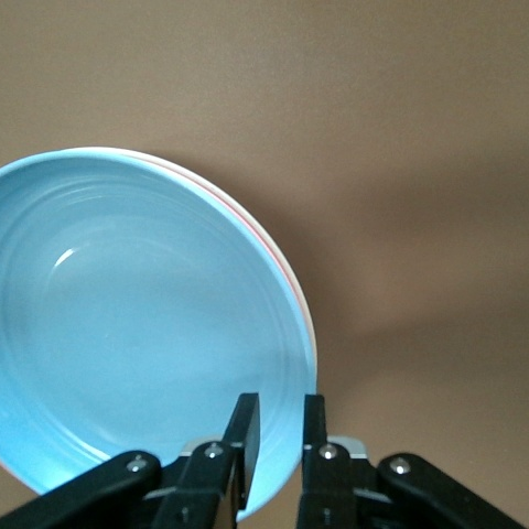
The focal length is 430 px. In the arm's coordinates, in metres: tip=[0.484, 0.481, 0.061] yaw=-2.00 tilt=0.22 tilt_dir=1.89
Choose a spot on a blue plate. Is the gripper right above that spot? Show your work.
Blue plate: at (123, 305)
Spot straight below the gripper: (293, 393)
Error right in the picture ≈ -0.075 m
Error up in the picture ≈ 0.036 m
Picture right, in the arm's axes = (cos(yaw), sin(yaw)) = (cos(-2.00), sin(-2.00)) = (-0.416, -0.909)
Picture up, in the arm's axes = (-sin(yaw), cos(yaw)) = (0.909, -0.416)
Move = error right × picture right + error up × picture up = -0.075 × (-0.416, -0.909) + 0.036 × (0.909, -0.416) = (0.064, 0.053) m
Goal = tip + move = (0.484, 0.481) + (0.064, 0.053) = (0.548, 0.534) m
Length of the move = √(0.064² + 0.053²) = 0.083 m
Lined up (within 0.02 m)? 0.083 ≥ 0.02, so no
